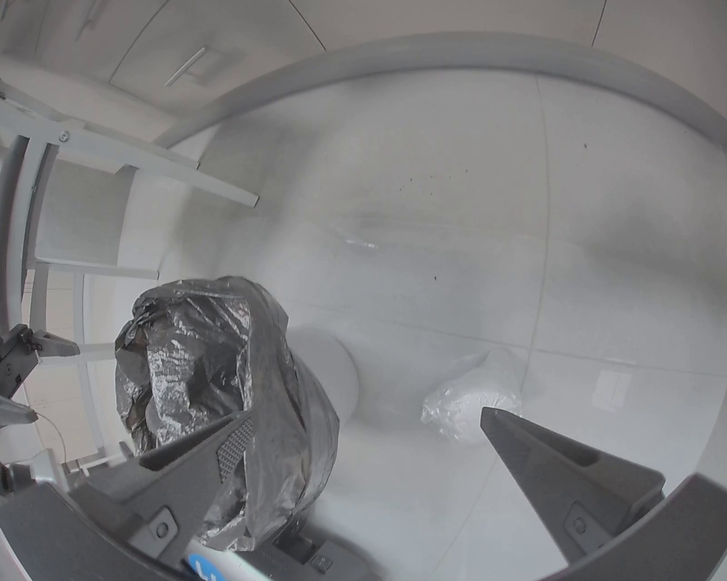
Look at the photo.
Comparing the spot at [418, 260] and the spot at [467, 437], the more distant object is the spot at [418, 260].
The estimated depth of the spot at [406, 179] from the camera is 33.3 cm.
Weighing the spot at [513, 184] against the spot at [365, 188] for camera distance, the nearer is the spot at [513, 184].
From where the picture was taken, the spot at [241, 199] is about 41.3 cm away.
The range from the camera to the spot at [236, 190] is 39.0 cm.
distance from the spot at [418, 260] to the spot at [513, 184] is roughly 17.4 cm
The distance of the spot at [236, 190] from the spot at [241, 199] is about 2.5 cm.
